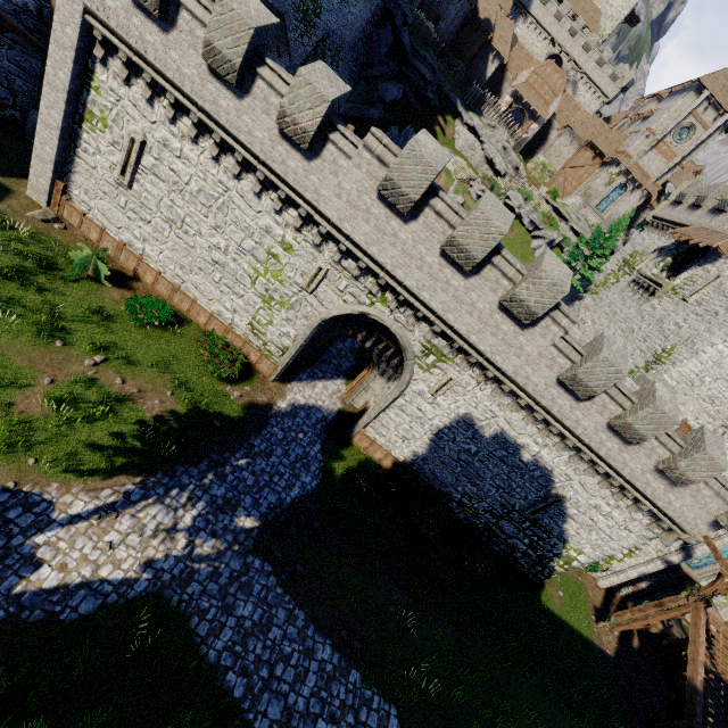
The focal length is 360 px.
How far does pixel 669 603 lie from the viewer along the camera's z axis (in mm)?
20484

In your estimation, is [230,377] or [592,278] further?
[592,278]

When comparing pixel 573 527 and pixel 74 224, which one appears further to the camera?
pixel 573 527

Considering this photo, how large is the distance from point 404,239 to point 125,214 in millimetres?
12510

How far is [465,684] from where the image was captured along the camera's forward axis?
13.2 metres

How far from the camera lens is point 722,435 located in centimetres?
2161

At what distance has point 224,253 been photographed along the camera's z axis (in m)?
15.9

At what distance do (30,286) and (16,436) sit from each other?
21.2 feet

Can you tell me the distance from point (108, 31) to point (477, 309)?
16.2 m

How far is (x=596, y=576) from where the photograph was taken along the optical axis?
2570cm

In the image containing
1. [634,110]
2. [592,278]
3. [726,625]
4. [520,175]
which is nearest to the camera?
[726,625]

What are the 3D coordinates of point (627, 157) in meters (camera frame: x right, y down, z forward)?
(30.84, -24.18, 42.62)

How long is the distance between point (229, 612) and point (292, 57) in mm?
31298

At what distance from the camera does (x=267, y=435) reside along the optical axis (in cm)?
1622

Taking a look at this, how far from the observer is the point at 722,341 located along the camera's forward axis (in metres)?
20.2

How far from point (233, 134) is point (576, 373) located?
1538 centimetres

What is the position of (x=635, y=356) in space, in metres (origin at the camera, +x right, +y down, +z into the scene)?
(18.41, -0.50, 24.70)

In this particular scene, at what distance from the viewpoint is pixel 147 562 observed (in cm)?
1060

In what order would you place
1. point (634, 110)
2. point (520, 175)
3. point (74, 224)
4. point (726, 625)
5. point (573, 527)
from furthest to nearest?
1. point (634, 110)
2. point (520, 175)
3. point (726, 625)
4. point (573, 527)
5. point (74, 224)

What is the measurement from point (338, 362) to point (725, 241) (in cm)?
2624

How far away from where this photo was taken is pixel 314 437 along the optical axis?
58.6 ft

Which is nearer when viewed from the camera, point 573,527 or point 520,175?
point 573,527

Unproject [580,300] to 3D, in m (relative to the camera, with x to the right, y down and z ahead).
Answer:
(20.48, -5.97, 34.41)
